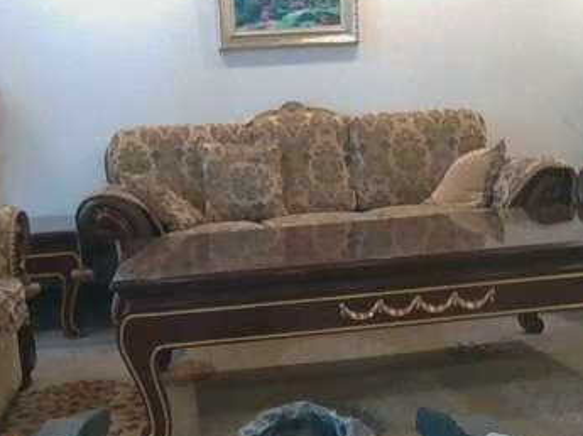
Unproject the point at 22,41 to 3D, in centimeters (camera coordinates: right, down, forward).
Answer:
(-145.9, -95.8, 356.9)

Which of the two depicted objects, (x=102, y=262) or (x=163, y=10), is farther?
(x=163, y=10)

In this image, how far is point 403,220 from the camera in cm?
262.8

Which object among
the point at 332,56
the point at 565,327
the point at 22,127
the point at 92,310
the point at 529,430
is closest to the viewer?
the point at 529,430

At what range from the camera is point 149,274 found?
5.810 feet

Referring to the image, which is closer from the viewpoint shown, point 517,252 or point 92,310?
point 517,252

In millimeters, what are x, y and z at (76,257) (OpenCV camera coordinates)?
(-967, 180, 2928)

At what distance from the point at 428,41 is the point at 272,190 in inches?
53.14

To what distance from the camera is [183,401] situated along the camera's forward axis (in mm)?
2187

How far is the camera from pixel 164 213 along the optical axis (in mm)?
2998

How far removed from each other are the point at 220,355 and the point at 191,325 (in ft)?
2.761

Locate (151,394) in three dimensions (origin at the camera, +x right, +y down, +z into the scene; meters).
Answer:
(-0.390, 0.493, 1.800)

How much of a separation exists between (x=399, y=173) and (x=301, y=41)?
3.077 ft

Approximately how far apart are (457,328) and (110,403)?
4.739 ft

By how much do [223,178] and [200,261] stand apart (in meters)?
1.470

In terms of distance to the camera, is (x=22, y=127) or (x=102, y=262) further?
(x=22, y=127)

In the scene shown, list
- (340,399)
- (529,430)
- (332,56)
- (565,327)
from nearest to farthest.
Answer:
(529,430) → (340,399) → (565,327) → (332,56)

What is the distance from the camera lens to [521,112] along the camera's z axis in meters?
4.153

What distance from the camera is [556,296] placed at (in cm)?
198.5

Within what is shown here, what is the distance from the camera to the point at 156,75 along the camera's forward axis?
12.222 feet

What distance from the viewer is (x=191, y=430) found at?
77.41 inches

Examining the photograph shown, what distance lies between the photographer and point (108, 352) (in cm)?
273.8

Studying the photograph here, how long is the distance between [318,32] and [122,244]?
69.70 inches
